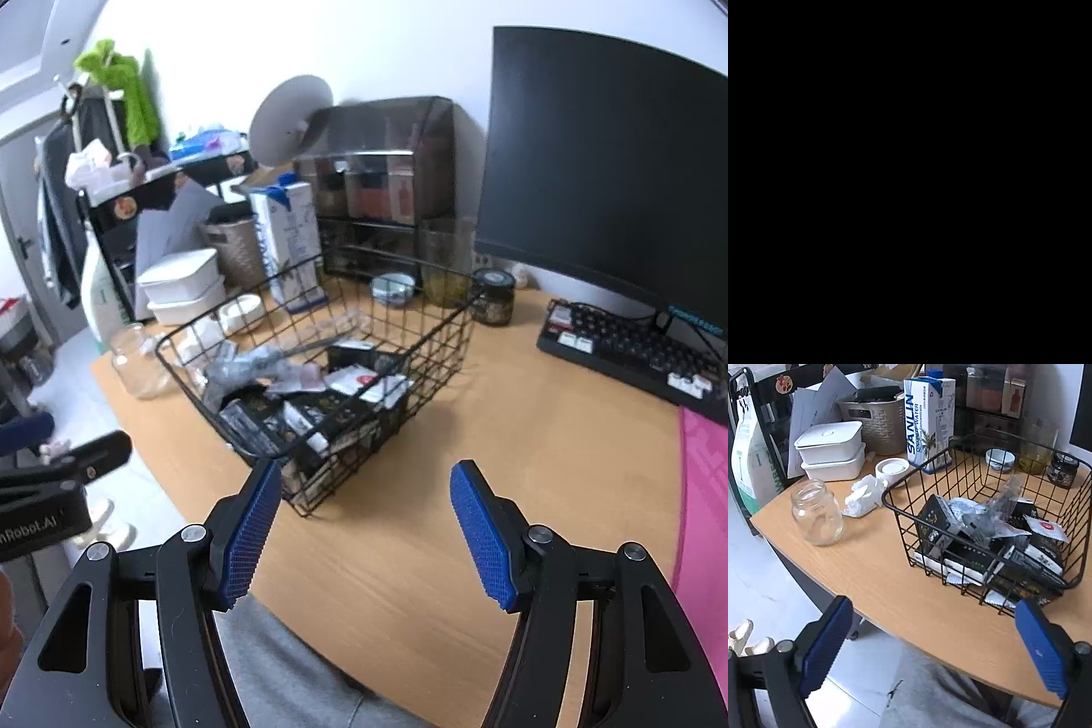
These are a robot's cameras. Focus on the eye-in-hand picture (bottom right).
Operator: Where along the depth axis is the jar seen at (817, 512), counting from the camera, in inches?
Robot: 11.6 inches
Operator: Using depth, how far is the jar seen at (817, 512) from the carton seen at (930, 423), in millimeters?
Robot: 236 millimeters
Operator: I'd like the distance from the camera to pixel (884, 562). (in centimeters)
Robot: 32.2 centimeters
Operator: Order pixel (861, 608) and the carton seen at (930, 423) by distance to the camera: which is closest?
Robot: pixel (861, 608)
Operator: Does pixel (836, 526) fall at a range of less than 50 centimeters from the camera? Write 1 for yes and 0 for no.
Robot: 1
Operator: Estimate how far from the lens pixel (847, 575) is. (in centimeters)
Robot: 31.1 centimeters
